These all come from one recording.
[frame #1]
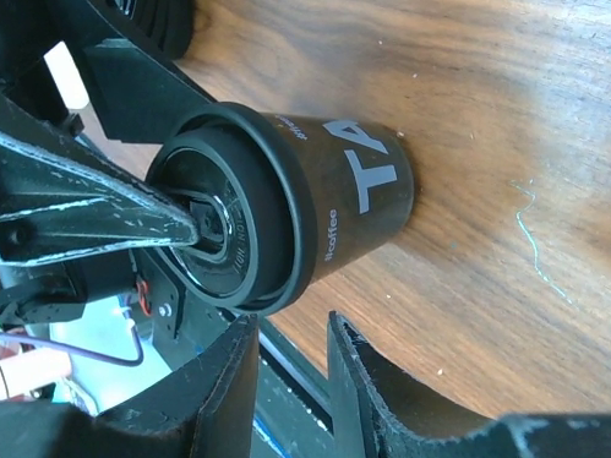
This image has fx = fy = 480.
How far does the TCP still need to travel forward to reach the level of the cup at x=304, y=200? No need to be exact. 2 inches
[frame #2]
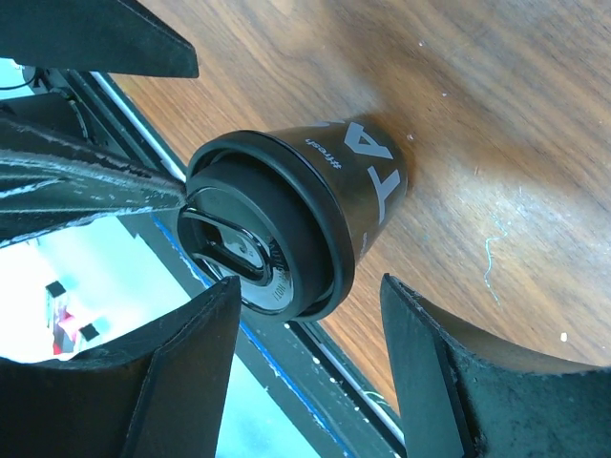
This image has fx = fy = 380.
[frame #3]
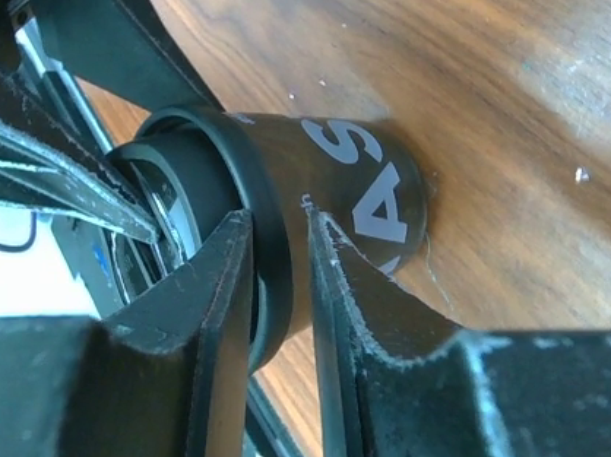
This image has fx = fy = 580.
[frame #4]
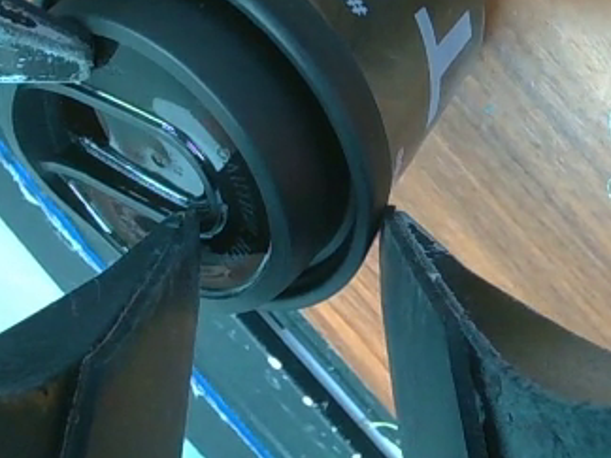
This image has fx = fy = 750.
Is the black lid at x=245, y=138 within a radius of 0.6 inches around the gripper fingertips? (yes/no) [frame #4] No
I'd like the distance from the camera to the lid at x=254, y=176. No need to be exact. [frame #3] 6 inches
